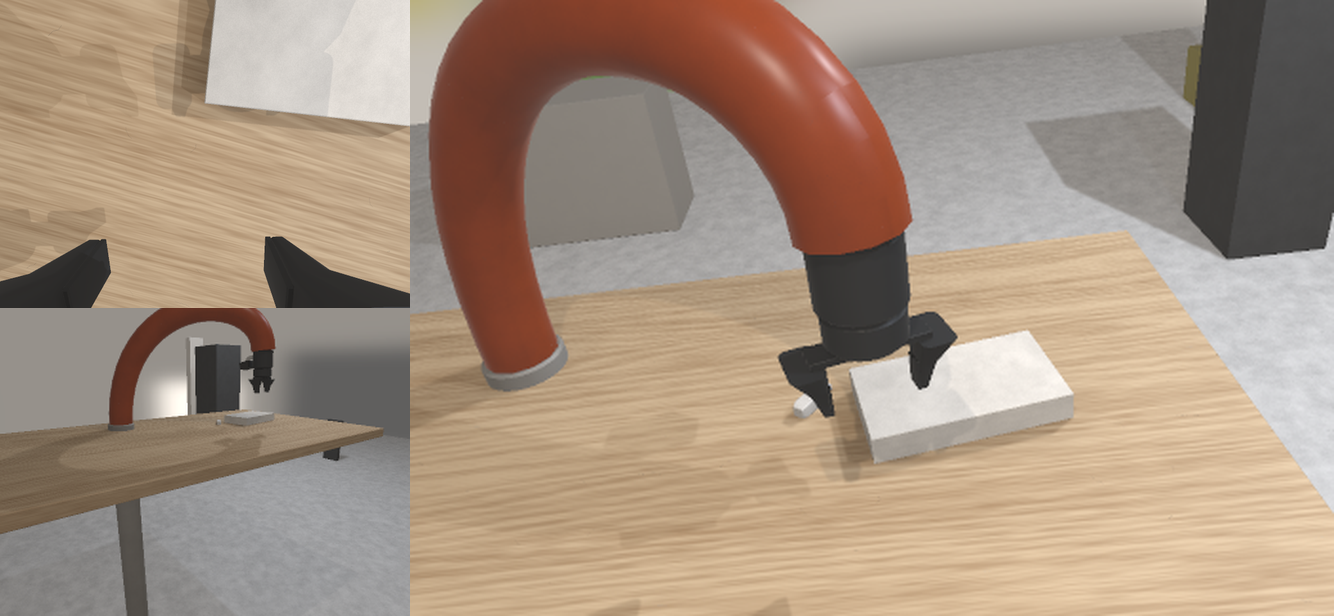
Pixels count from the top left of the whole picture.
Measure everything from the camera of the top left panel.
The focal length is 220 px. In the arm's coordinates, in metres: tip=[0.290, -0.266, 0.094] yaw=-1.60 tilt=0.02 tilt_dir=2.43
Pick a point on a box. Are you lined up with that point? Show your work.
Box: pixel (312, 57)
Going straight down, the gripper lands at: (199, 166)
Offset right in the picture ≈ 0.085 m
Offset up in the picture ≈ 0.089 m
Picture right, in the arm's axes = (cos(yaw), sin(yaw)) = (cos(-1.60), sin(-1.60)) = (-0.029, -1.000)
Picture up, in the arm's axes = (-sin(yaw), cos(yaw)) = (1.000, -0.029)
Move = offset right × picture right + offset up × picture up = 0.085 × (-0.029, -1.000) + 0.089 × (1.000, -0.029) = (0.087, -0.088) m
New position = tip + move = (0.290, -0.266) + (0.087, -0.088) = (0.377, -0.354) m
Length of the move = √(0.087² + (-0.088)²) = 0.124 m
Lined up (within 0.02 m)? 0.124 ≥ 0.02, so no
